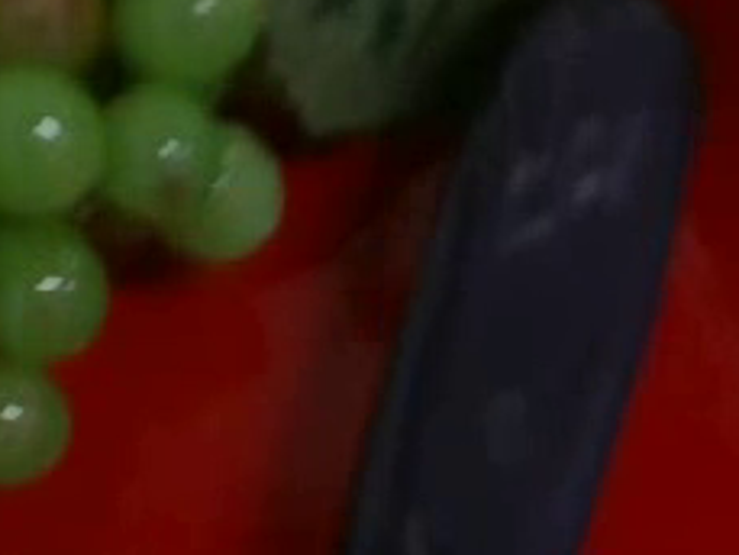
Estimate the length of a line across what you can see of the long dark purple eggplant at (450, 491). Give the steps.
Actual span ~ 3.2 cm
Edges: (365, 468), (585, 529)
Apparent span = sqrt((585 - 365)**2 + (529 - 468)**2) = 228 px
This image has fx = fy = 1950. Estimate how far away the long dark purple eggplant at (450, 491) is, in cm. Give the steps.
Depth = focal length * actual span / apparent span = 1950 * 3.2 / 228 = 27.4 cm
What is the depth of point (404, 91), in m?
0.295
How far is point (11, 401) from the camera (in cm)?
26.3
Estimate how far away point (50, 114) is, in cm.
25.6
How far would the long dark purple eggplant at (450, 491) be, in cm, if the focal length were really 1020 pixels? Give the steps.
Depth = focal length * actual span / apparent span = 1020 * 3.2 / 228 = 14.3 cm
